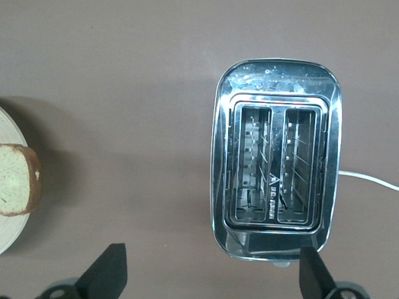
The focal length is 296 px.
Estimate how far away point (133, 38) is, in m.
0.518
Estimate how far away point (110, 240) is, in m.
0.558
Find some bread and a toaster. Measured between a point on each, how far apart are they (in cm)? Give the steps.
Bread: pixel (11, 179), depth ≈ 50.4 cm
Toaster: pixel (276, 166), depth ≈ 35.8 cm
Difference in the image plane ≈ 43.7 cm
Depth difference = 50.4 − 35.8 = 14.6 cm
Straight-line distance = √(difference in the image plane² + depth difference²) = √(43.7² + 14.6²) = 46.1 cm
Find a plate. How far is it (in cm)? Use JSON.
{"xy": [1, 240], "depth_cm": 54.0}
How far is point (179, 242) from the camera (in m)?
0.556
